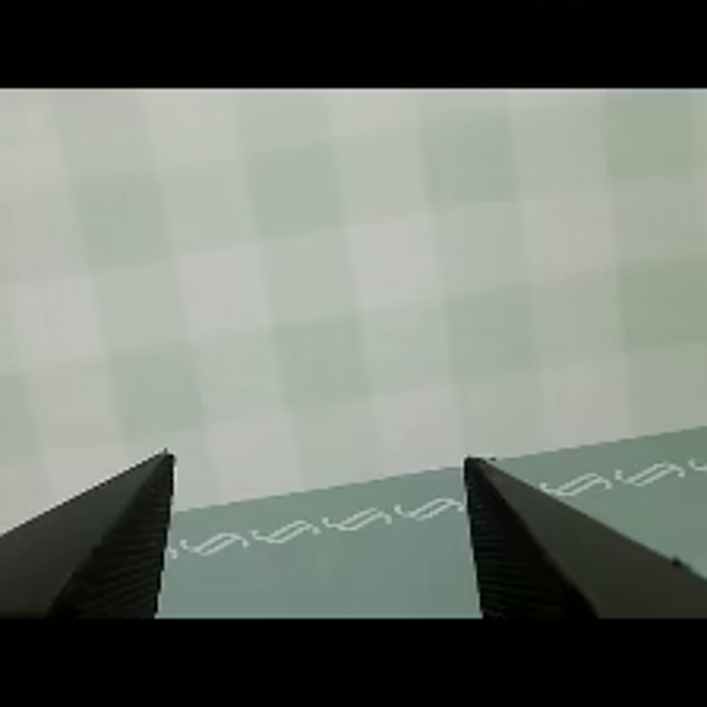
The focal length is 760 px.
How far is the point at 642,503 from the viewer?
356 millimetres

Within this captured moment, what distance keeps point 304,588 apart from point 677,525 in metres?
0.179

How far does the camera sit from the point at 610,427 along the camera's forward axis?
35.0 centimetres

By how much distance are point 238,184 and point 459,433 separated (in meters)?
0.151

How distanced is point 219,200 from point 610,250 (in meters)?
0.174

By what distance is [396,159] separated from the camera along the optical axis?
33.0 cm

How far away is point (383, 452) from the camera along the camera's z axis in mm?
353

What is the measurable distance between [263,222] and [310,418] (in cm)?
9.1

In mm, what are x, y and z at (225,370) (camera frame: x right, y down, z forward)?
(-47, 2, 347)

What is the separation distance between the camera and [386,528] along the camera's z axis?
1.181ft

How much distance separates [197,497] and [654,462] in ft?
0.704

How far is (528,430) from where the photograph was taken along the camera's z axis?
1.151 feet

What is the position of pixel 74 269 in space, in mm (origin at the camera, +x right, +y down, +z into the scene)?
(-114, -43, 340)

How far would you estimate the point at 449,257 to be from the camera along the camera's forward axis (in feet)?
1.105

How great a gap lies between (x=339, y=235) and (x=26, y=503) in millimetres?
194

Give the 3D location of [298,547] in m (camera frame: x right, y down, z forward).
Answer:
(-0.015, 0.087, 0.362)

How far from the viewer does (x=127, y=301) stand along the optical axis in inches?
13.47

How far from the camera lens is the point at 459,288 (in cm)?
33.9
